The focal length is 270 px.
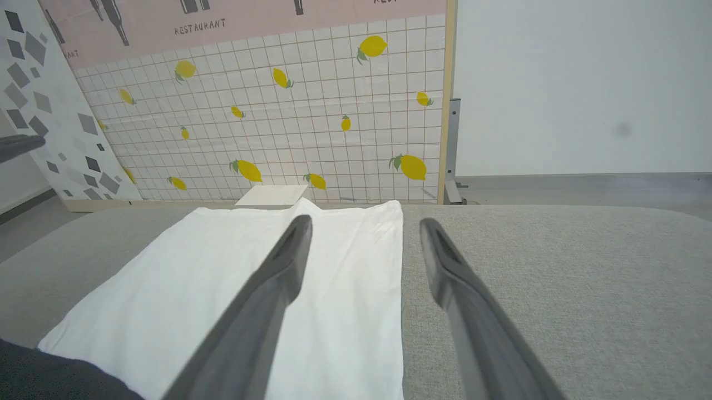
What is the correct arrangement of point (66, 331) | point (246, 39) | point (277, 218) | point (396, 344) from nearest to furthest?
point (396, 344), point (66, 331), point (277, 218), point (246, 39)

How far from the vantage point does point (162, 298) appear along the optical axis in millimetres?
285

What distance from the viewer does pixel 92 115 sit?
99.6 cm

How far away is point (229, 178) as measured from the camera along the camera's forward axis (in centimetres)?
103.9

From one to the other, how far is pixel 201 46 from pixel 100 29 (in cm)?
36.6

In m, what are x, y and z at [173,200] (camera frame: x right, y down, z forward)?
(-0.785, 0.005, 1.161)

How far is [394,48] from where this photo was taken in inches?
27.91

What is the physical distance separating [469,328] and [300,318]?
207 millimetres

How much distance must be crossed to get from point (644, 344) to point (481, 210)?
21.5 centimetres

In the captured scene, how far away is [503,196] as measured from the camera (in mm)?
1032

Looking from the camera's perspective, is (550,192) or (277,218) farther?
(550,192)

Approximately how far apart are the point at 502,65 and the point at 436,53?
0.282m

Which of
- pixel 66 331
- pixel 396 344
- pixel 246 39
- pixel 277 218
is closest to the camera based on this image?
pixel 396 344

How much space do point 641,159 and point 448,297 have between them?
1.260m

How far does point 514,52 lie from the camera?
2.656 feet

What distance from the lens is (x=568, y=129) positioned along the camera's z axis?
2.925 feet

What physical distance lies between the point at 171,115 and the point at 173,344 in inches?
37.52

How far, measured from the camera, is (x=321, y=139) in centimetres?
88.3

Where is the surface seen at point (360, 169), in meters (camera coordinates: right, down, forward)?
(0.016, -0.100, 0.912)

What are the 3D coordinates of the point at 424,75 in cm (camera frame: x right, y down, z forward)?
(18.3, -33.2, 73.0)

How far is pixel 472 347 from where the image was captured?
64mm

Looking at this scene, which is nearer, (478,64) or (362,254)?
(362,254)

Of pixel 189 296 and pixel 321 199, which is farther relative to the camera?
pixel 321 199
